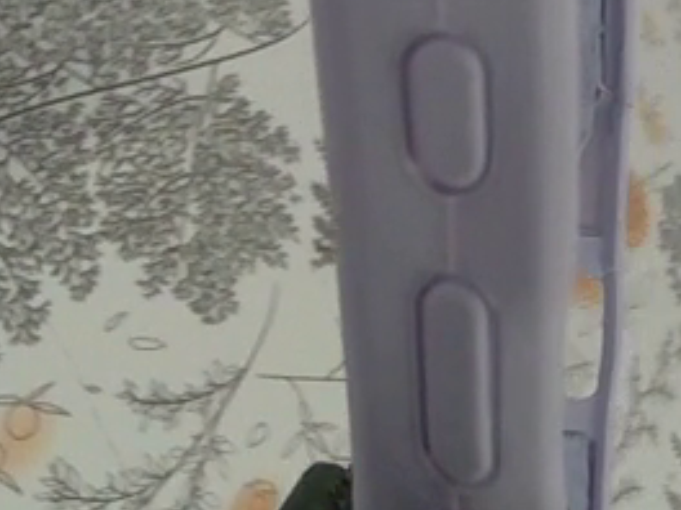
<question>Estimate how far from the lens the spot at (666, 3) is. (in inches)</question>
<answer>Somewhere near 18.0 in.</answer>
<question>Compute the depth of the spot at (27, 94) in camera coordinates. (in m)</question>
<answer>Around 0.225 m.</answer>
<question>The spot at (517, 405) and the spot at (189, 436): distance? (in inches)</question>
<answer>approx 8.0 in</answer>
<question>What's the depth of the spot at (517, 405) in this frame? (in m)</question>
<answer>It's 0.056 m away.</answer>
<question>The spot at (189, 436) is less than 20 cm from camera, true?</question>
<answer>no</answer>
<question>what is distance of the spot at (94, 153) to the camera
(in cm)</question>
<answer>About 23.6 cm.</answer>
